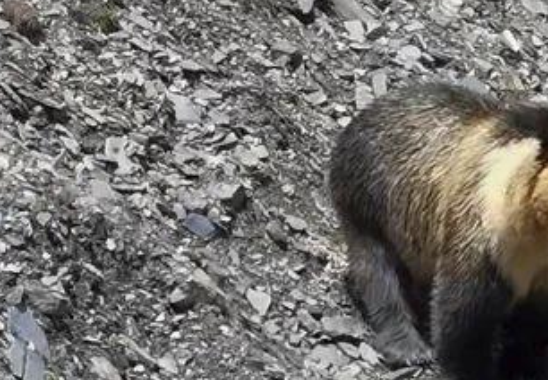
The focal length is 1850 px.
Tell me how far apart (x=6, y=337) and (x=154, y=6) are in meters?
4.49

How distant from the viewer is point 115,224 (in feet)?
36.2

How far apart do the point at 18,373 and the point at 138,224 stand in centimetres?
179

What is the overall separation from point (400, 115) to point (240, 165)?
1179 mm

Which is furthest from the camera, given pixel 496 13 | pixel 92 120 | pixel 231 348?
pixel 496 13

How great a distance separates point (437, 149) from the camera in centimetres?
1167

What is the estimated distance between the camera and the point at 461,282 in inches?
434

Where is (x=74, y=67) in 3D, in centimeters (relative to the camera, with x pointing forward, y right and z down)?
(1286, -139, -85)

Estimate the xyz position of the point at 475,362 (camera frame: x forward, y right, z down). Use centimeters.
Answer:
(1113, 121, 104)

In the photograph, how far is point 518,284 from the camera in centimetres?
1095

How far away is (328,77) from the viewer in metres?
13.9

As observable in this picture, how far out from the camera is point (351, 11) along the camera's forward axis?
578 inches

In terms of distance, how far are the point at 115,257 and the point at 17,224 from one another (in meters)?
0.66

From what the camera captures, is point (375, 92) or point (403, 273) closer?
point (403, 273)

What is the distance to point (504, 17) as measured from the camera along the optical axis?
1545 cm

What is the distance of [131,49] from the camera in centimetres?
1324

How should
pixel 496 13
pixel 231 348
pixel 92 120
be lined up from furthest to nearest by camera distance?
pixel 496 13 → pixel 92 120 → pixel 231 348

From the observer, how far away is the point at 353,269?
39.0 feet

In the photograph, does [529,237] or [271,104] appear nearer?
[529,237]

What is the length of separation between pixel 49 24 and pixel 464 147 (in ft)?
11.1

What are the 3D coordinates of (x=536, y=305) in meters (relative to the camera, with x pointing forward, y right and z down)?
(11.11, 1.57, 0.69)

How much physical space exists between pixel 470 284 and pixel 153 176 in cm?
232

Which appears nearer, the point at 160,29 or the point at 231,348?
the point at 231,348
